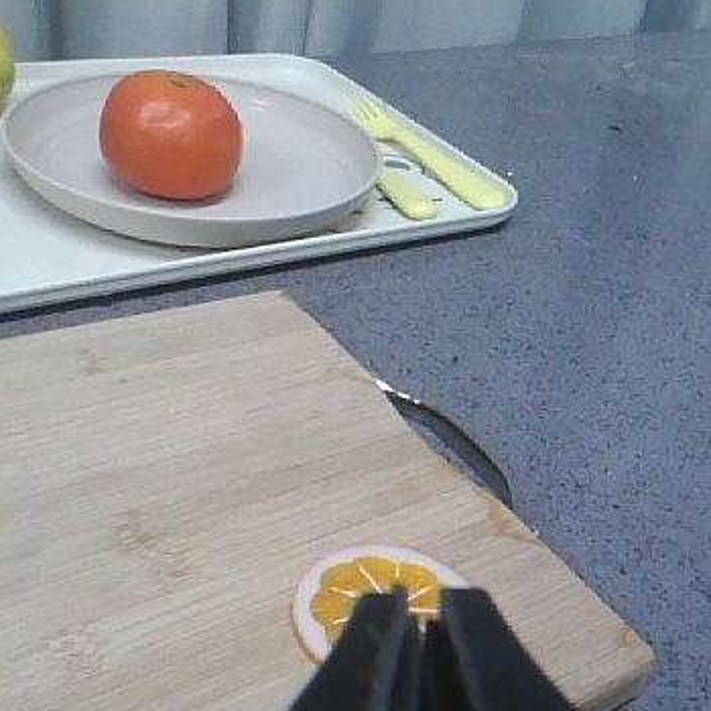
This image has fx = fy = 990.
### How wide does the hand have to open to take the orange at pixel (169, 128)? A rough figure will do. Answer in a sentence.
I'd put it at 0.07 metres.

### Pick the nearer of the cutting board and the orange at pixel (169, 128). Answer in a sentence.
That's the cutting board.

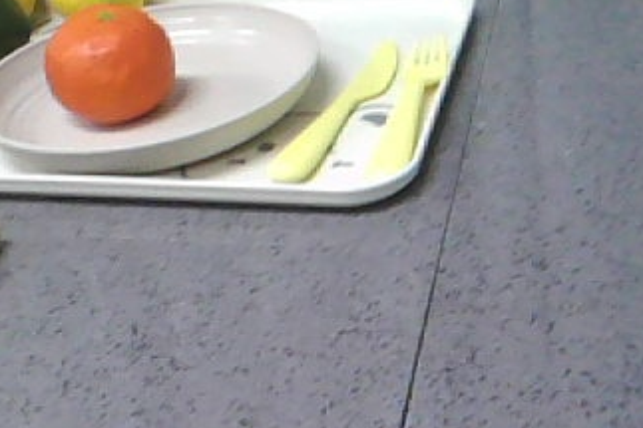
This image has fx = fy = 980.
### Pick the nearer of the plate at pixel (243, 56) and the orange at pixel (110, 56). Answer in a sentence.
That's the orange.

